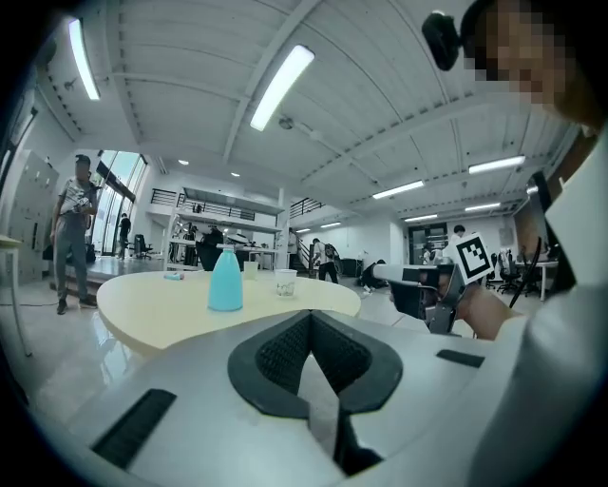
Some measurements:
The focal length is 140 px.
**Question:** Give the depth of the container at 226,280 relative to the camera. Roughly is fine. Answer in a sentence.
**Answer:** In this image, the depth of the container at 226,280 is roughly 0.3 meters.

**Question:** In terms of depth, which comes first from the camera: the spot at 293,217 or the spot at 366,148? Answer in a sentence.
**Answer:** Measured from the camera, the closer of the spot at 293,217 and the spot at 366,148 is the spot at 366,148.

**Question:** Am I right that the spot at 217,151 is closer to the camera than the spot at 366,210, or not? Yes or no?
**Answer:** Yes

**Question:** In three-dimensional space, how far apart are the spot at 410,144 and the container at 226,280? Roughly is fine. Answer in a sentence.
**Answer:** The real-world distance between the spot at 410,144 and the container at 226,280 is approximately 3.1 meters.

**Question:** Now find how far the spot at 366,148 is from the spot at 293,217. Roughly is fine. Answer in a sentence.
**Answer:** In the real scene, the spot at 293,217 and the spot at 366,148 are separated by 4.3 meters, point to point.

